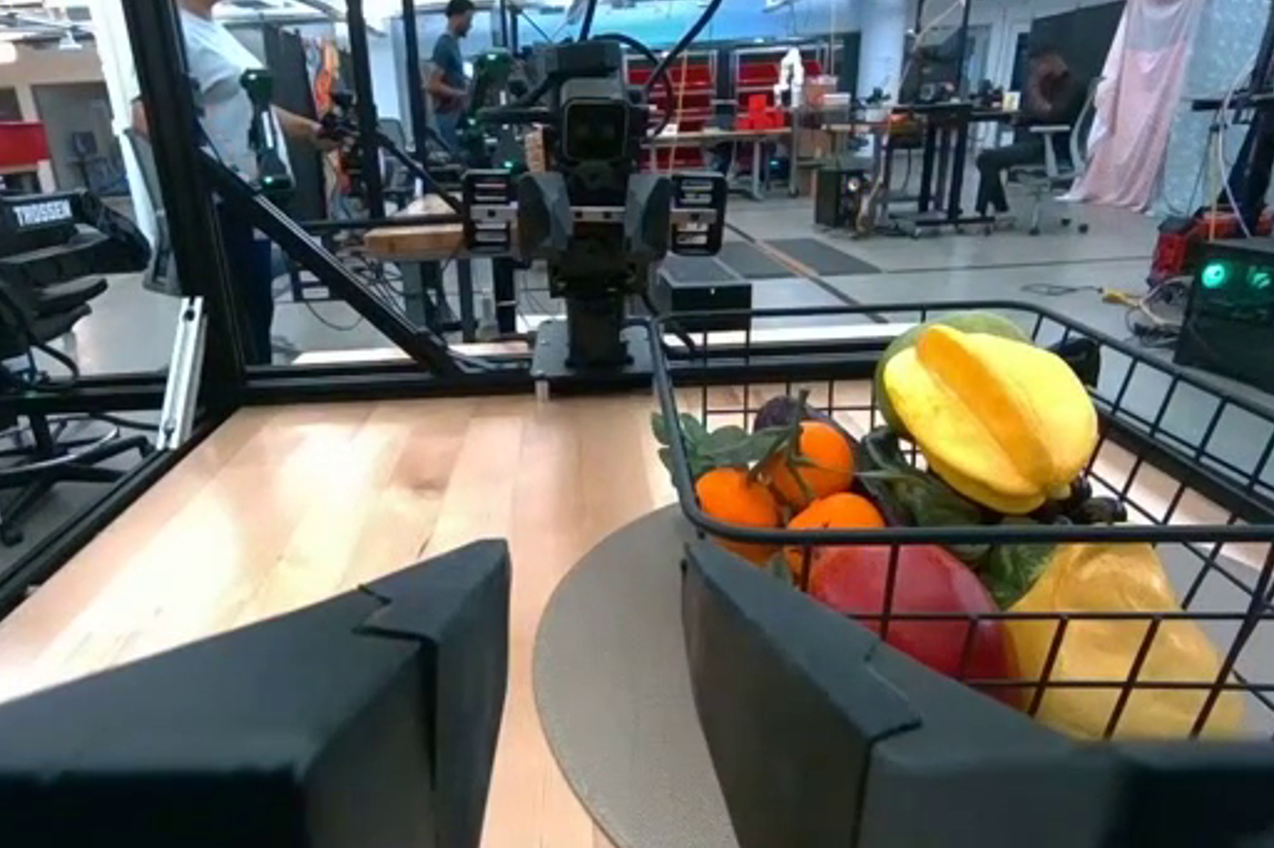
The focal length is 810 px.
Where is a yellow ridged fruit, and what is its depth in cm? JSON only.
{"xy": [986, 394], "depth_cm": 36.2}
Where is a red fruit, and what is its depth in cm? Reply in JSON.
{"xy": [936, 583], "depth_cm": 28.8}
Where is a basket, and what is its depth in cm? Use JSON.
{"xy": [1208, 463], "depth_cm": 49.1}
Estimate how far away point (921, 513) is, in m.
0.373
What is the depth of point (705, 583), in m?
0.092
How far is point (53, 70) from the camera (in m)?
3.900
